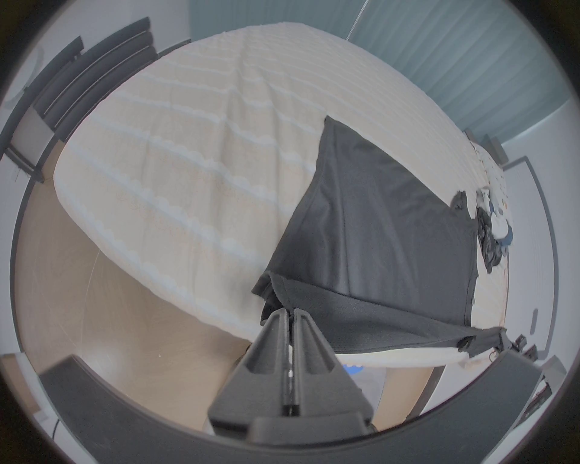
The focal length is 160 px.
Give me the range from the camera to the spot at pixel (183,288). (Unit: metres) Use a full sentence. Along the camera's viewing axis, the spot at pixel (183,288) is 0.153 metres out.
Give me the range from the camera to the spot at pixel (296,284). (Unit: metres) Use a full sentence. Along the camera's viewing axis, the spot at pixel (296,284) is 0.170 metres out.
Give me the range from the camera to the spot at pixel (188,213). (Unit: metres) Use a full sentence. Along the camera's viewing axis, the spot at pixel (188,213) is 0.166 metres out.
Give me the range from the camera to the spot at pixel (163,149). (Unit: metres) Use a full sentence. Along the camera's viewing axis, the spot at pixel (163,149) is 0.173 metres out.
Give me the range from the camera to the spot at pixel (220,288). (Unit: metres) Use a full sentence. Along the camera's viewing axis, the spot at pixel (220,288) is 0.161 metres out.
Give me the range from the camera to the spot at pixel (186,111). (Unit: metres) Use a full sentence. Along the camera's viewing axis, the spot at pixel (186,111) is 0.195 metres out.
